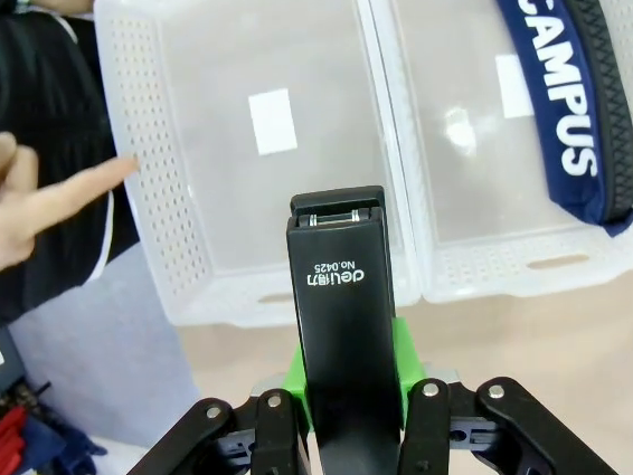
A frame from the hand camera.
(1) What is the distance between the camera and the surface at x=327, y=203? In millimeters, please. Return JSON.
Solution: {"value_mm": 126}
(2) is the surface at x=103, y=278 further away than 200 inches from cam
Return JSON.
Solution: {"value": false}
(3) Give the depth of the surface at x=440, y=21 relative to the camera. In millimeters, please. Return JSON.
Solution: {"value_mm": 280}
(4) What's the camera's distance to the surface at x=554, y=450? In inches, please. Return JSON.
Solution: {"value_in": 2.9}
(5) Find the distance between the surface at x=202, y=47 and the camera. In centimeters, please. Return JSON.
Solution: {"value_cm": 32.6}
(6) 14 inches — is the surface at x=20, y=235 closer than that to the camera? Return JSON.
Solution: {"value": true}
